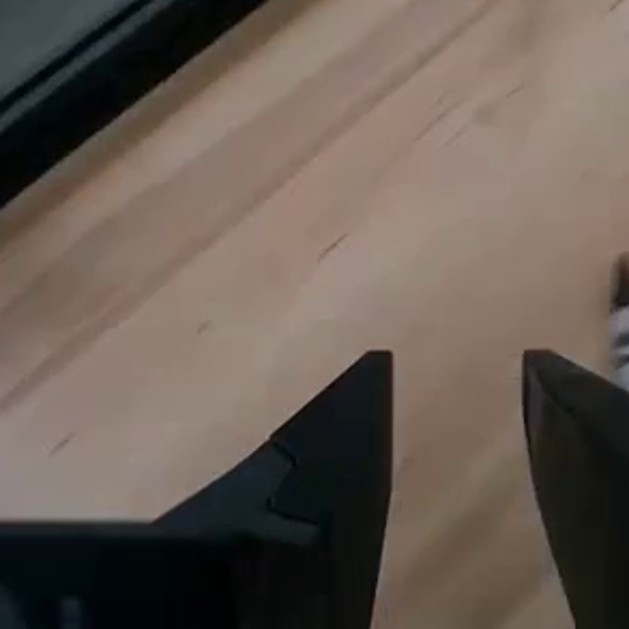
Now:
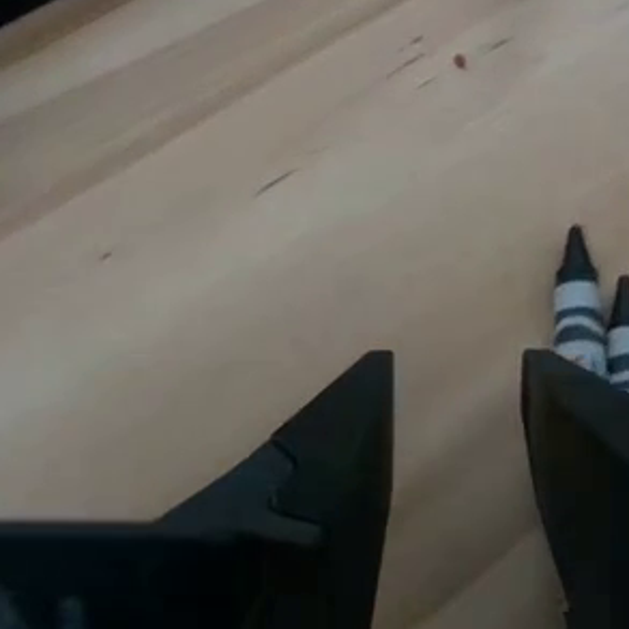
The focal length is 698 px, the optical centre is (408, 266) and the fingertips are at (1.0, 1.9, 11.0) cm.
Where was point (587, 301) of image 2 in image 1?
out of view
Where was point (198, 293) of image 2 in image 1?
[284, 351]
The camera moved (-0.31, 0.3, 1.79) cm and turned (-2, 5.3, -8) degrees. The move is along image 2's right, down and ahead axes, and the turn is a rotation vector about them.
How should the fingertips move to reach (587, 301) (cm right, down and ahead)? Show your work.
In image 1: out of view, so can't triangulate
Depth by eye ≈ 12.1 cm
Right of the camera = (x - centre x) * depth / focal length = (587 - 408) * 12.1 / 698 = 3.1 cm
Down from the camera = (y - centre y) * depth / focal length = (301 - 266) * 12.1 / 698 = 0.6 cm
Offset = (right, down, depth) - fingertips = (3.1, 0.6, 12.1) - (1.0, 1.9, 11.0) = (2.1, -1.3, 1.1) cm
Between the fingers? no
